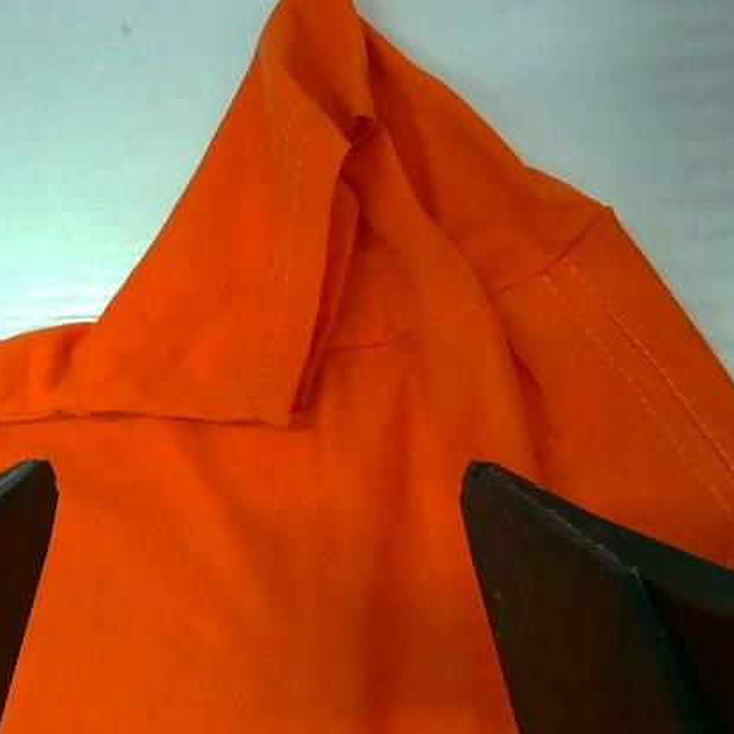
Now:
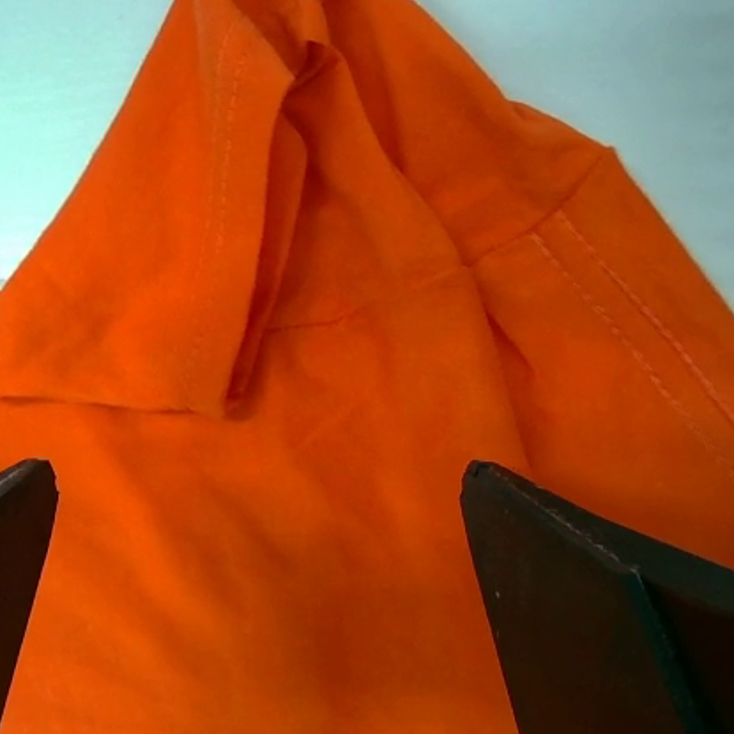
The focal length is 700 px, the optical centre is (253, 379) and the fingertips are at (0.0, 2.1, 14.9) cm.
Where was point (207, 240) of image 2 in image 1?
[275, 277]
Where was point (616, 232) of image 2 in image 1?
[612, 276]
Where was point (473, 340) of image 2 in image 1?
[494, 363]
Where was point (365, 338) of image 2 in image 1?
[405, 359]
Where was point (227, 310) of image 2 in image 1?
[293, 334]
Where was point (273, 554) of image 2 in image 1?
[326, 549]
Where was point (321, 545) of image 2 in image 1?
[365, 542]
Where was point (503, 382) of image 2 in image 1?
[519, 400]
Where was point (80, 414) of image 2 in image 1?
[163, 426]
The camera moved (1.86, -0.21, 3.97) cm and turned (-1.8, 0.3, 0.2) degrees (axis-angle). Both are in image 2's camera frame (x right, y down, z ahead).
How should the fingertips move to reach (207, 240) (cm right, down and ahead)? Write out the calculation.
In image 1: (275, 277)
Lens distortion: small
Corrected for the turn = (275, 277) rotated by (1.8, -0.3, -0.2) degrees = (271, 254)
Disparity in x = 271 - 207 = 64 px
Pixels from centre = 271 - 253 = 18 px
Depth = (focal length · move right - pixels from centre · move ahead) / disparity = (700 · 1.86 - 18 · 3.97) / 64 = (1302 - 71.46) / 64 = 1230.54 / 64 = 19.2 cm
Right of the camera = (x - centre x) · depth / focal length = (207 - 253) · 19.2 / 700 = -1.3 cm
Down from the camera = (y - centre y) · depth / focal length = (240 - 379) · 19.2 / 700 = -3.8 cm
Offset = (right, down, depth) - fingertips = (-1.3, -3.8, 19.2) - (0.0, 2.1, 14.9) = (-1.3, -5.9, 4.3) cm
Between the fingers? no
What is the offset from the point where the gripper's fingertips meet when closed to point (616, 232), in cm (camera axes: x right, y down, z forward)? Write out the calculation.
In image 1: (612, 276)
Lens distortion: small
Corrected for the turn = (612, 276) rotated by (1.8, -0.3, -0.2) degrees = (609, 252)
Disparity in y = 252 - 232 = 20 px
Pixels from centre = 252 - 379 = -127 px
Depth = (focal length · move down - pixels from centre · move ahead) / disparity = (700 · (-0.21) - (-127) · 3.97) / 20 = (-147 - (-504.19)) / 20 = 357.19 / 20 = 17.9 cm
Right of the camera = (x - centre x) · depth / focal length = (616 - 253) · 17.9 / 700 = 9.3 cm
Down from the camera = (y - centre y) · depth / focal length = (232 - 379) · 17.9 / 700 = -3.8 cm
Offset = (right, down, depth) - fingertips = (9.3, -3.8, 17.9) - (0.0, 2.1, 14.9) = (9.3, -5.9, 3.0) cm
Between the fingers? no
